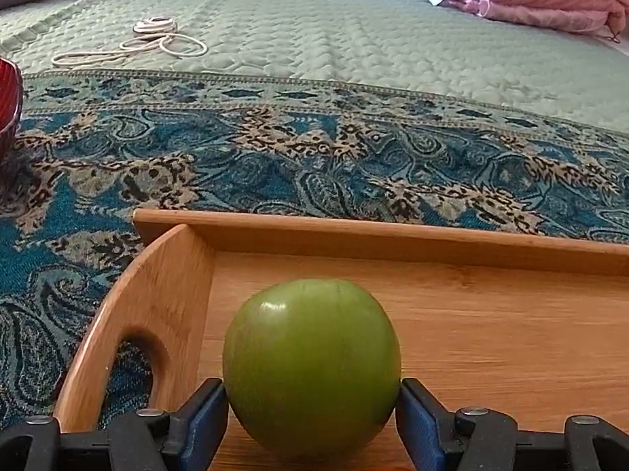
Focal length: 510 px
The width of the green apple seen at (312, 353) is 4.9 cm.
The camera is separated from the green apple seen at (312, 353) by 12.6 cm.
